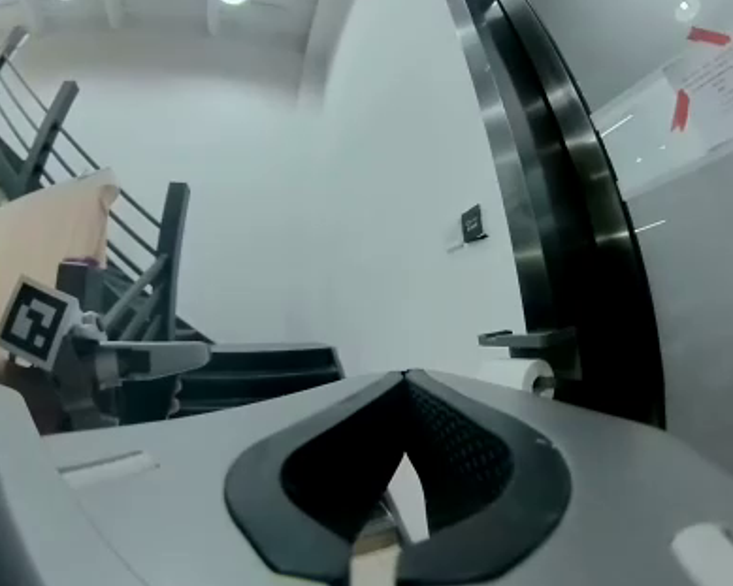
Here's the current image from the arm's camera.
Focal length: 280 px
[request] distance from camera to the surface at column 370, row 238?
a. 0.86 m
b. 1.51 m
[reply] b
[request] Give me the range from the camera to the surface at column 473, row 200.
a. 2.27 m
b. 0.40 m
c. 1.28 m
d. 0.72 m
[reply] d
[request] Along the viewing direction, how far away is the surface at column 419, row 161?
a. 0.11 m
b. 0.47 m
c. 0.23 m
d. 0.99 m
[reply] d
